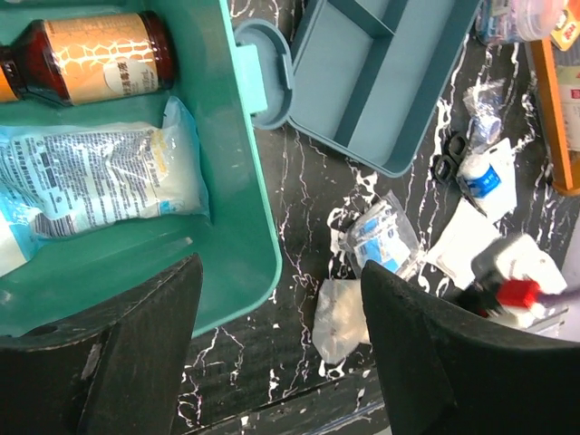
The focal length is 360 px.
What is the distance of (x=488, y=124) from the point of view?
0.392m

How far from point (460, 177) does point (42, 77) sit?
398 millimetres

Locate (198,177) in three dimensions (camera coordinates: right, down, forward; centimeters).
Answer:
(-5.9, -3.0, 24.6)

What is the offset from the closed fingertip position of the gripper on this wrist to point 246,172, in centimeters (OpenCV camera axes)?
(-1.6, -4.2, 2.4)

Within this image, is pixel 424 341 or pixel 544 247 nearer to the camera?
pixel 424 341

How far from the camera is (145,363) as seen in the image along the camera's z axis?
3.51 inches

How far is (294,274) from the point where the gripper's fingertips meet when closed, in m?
0.203

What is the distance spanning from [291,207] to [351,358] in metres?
0.219

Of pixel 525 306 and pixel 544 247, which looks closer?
pixel 525 306

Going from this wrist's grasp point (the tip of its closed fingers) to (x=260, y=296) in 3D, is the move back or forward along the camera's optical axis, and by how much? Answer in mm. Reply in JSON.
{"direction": "forward", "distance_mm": 36}

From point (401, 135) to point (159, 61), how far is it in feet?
0.808

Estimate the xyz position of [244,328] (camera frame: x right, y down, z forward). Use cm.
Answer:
(-3.8, 10.4, 34.0)

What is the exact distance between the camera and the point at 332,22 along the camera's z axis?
0.951ft

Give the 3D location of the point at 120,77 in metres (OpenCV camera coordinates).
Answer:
(-0.090, -0.079, 0.194)

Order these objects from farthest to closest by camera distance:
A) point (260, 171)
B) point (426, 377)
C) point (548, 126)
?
point (548, 126) → point (260, 171) → point (426, 377)

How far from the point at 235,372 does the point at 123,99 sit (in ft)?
0.867

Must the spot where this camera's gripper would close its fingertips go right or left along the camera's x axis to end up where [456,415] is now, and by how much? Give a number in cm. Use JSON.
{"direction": "right", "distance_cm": 3.5}

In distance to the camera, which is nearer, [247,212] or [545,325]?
[247,212]

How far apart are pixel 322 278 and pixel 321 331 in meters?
0.056

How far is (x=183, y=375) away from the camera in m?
0.322

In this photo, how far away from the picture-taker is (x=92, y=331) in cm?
7.1

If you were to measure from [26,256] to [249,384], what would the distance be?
24.1 centimetres

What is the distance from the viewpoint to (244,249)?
21.1cm

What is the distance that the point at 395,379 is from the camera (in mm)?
98

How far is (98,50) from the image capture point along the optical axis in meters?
0.184

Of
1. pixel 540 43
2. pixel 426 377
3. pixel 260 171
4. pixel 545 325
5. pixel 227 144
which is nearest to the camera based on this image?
pixel 426 377

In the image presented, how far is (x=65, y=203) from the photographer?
0.705 ft
